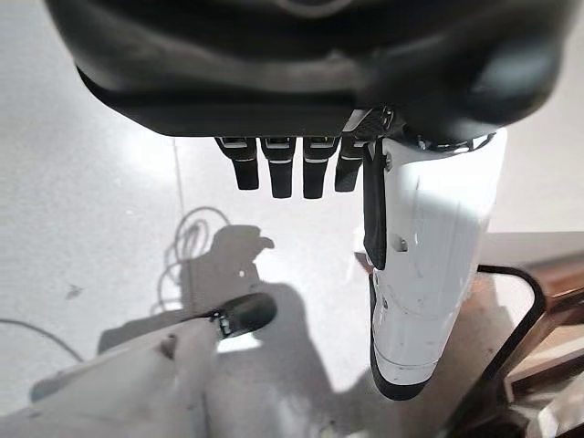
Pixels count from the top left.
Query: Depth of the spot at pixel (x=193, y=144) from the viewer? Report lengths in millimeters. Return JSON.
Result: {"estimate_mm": 563}
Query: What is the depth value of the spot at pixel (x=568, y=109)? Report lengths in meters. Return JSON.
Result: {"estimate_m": 0.705}
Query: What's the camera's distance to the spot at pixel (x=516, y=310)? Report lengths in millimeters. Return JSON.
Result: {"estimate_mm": 572}
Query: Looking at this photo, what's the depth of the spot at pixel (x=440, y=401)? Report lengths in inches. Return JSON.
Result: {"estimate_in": 19.8}
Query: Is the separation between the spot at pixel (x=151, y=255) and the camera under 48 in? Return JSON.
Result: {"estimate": true}
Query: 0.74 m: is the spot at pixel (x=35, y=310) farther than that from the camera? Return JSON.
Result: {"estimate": false}
